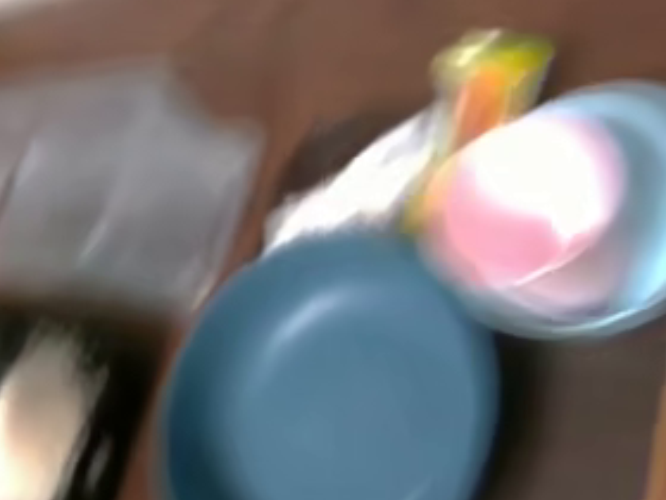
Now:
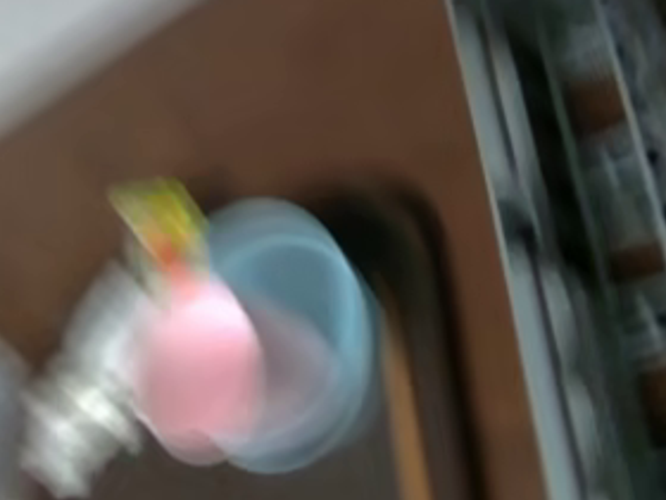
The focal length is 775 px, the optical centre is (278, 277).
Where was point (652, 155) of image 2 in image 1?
out of view
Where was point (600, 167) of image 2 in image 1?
out of view
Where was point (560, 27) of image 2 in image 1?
out of view
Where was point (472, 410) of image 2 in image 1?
out of view
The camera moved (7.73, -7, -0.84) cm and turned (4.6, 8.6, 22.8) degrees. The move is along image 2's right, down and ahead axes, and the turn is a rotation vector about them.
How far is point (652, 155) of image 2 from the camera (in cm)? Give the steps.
Match in image 1: out of view, so can't triangulate
Estimated depth ≈ 32.0 cm
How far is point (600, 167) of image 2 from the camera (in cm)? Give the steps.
Match in image 1: out of view, so can't triangulate
Estimated depth ≈ 33.1 cm
